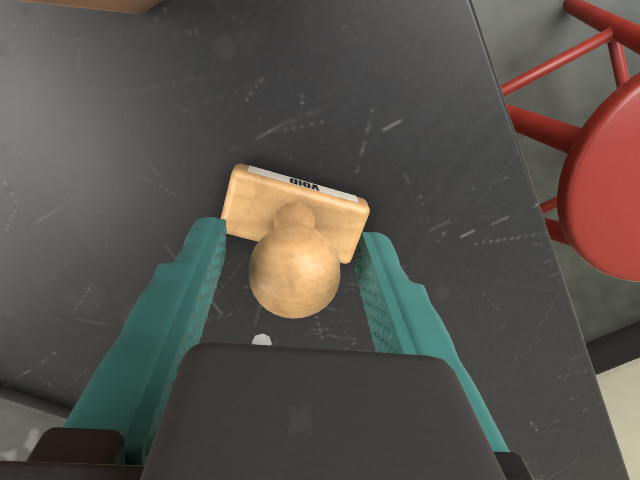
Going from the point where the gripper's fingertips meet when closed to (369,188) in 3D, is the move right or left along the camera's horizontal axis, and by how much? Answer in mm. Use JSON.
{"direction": "right", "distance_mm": 34}

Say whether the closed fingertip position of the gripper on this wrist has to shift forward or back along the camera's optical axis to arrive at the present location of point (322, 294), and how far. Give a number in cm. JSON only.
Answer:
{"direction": "back", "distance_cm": 2.6}

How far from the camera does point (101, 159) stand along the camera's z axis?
0.631 ft

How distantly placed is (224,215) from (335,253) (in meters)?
0.063

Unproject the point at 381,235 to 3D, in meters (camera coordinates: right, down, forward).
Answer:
(0.023, -0.002, 0.164)

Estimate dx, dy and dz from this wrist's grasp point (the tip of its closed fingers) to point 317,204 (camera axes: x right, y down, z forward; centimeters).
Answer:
(0.9, -1.7, 2.0)

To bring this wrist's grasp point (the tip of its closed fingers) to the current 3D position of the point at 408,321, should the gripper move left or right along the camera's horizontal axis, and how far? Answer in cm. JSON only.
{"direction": "right", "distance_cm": 3.3}

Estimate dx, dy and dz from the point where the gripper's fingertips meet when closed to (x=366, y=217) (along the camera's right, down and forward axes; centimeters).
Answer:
(3.1, -1.2, 2.5)

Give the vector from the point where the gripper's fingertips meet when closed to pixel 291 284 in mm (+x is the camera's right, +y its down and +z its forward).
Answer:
(2, 12, -32)

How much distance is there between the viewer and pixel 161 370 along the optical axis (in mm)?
89

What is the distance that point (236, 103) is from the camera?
0.185 meters

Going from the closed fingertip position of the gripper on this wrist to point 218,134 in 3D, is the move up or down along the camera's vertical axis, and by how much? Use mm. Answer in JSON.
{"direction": "up", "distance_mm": 48}

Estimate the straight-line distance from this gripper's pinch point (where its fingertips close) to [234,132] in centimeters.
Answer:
6.0

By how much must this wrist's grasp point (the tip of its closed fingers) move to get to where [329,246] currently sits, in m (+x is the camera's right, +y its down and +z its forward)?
(0.014, 0.000, -0.022)

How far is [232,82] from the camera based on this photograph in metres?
0.182

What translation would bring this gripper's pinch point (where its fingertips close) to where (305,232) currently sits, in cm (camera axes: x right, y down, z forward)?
(0.6, -0.4, -2.4)

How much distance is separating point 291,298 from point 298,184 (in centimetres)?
6.7

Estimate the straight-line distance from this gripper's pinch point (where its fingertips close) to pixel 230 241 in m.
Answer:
0.055

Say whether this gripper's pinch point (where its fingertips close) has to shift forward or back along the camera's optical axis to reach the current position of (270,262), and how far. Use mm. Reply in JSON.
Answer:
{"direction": "back", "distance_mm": 30}
